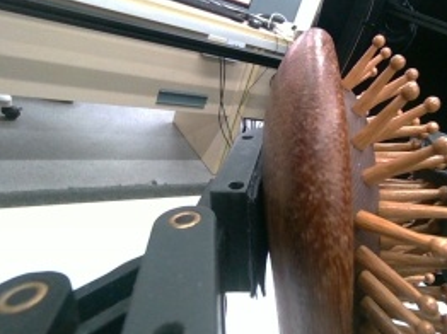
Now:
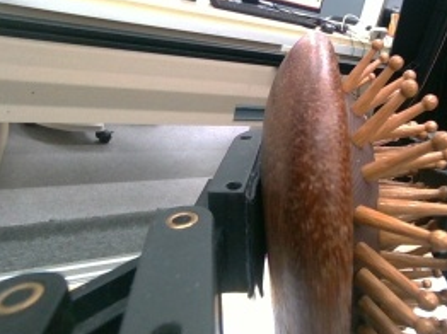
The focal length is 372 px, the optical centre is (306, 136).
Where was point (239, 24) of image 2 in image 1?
[168, 10]
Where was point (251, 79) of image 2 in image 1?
[177, 64]
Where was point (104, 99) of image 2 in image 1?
[16, 70]
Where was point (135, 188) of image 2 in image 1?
[45, 166]
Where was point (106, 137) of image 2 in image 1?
[14, 113]
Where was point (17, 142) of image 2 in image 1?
out of view
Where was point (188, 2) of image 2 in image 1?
out of view
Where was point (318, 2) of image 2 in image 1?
out of view
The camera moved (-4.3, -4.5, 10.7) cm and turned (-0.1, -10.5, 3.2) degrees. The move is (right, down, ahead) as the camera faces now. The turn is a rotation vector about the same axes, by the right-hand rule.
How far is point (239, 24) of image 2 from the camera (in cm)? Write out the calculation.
Match in image 1: (168, 10)
Lens distortion: small
Corrected for the turn = (168, 10) rotated by (0.1, 10.5, -3.2) degrees = (235, 21)
Parallax in x = 235 - 239 = -4 px, too small to triangulate
Estimated depth ~ 125.3 cm
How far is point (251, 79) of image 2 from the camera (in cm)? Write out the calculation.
Match in image 1: (177, 64)
Lens distortion: small
Corrected for the turn = (177, 64) rotated by (0.1, 10.5, -3.2) degrees = (246, 72)
Parallax in y = 72 - 79 = -7 px, too small to triangulate
Estimated depth ~ 139.9 cm
